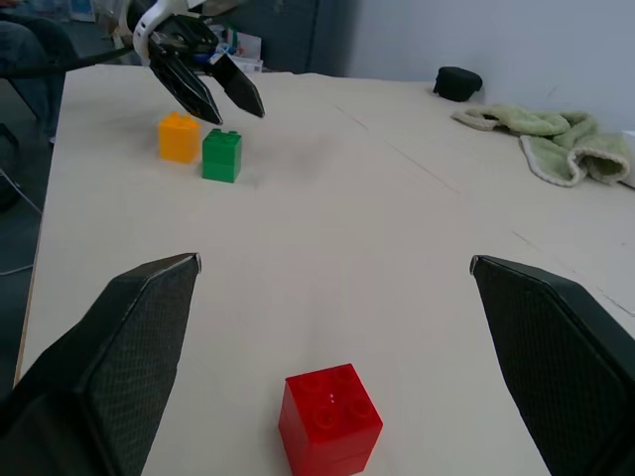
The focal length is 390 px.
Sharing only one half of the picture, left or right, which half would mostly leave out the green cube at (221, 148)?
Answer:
right
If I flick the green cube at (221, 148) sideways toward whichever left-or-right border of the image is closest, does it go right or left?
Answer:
left
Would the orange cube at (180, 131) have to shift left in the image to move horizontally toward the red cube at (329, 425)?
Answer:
no
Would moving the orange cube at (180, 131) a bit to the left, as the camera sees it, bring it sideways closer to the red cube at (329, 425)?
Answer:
no
